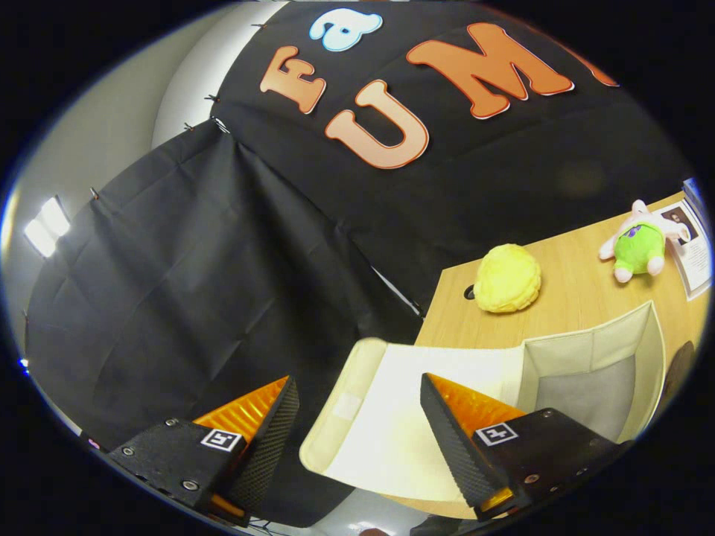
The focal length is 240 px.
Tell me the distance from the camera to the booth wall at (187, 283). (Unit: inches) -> Approximately 28.3 inches
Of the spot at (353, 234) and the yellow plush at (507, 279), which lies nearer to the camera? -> The yellow plush at (507, 279)
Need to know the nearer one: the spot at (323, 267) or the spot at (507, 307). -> The spot at (507, 307)
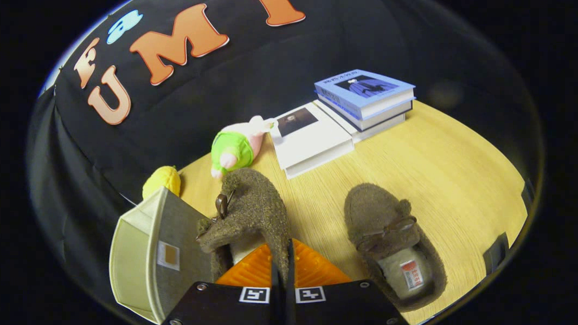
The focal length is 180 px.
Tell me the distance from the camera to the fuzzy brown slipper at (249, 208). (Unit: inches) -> Approximately 5.8 inches
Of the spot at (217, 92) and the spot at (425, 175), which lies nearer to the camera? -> The spot at (425, 175)
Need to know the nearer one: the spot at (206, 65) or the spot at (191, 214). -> The spot at (191, 214)
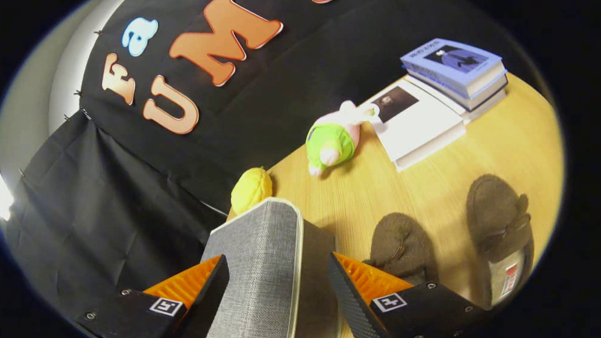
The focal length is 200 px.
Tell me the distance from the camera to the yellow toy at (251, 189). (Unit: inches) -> Approximately 23.0 inches
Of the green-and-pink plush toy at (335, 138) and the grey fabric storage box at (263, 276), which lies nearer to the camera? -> The grey fabric storage box
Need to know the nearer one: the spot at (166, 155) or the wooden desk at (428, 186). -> The wooden desk at (428, 186)
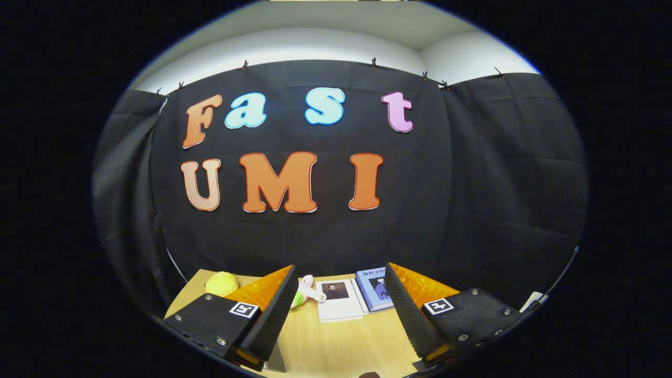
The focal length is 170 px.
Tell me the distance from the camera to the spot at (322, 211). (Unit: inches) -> Approximately 32.6 inches
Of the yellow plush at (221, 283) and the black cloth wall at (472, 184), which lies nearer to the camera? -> The yellow plush
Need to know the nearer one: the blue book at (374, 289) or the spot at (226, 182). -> The blue book at (374, 289)
